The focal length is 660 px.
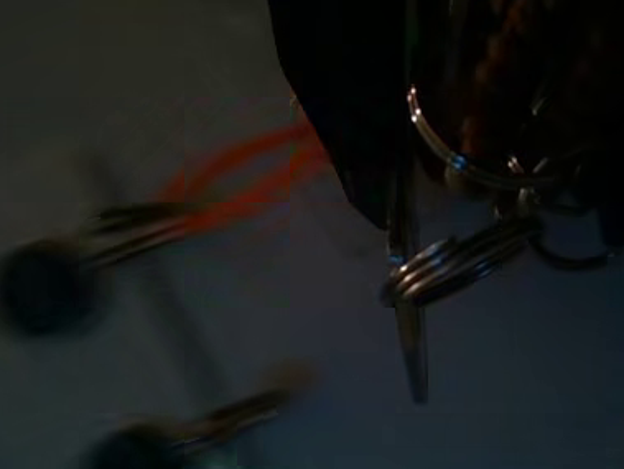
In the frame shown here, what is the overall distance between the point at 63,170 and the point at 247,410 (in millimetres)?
66

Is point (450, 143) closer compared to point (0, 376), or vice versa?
point (450, 143)

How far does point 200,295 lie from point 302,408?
0.032 m

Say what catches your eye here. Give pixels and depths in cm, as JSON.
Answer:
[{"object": "blurred hook", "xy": [41, 288], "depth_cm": 14.8}]

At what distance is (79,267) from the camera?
147 mm

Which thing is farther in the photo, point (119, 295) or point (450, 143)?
point (119, 295)

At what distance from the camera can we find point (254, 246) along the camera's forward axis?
0.458ft

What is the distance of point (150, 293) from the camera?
0.471 feet

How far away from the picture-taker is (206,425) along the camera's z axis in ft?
0.452

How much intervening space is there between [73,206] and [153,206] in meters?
0.018

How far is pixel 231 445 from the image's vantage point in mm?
136

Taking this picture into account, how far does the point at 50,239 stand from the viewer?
5.90 inches

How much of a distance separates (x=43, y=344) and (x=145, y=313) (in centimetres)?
2.4

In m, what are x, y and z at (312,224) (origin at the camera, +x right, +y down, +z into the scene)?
(0.000, -0.002, 0.137)

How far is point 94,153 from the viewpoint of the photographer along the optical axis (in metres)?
0.149

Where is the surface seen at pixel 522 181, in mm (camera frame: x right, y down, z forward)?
(26, -7, 80)

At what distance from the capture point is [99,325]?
145 millimetres
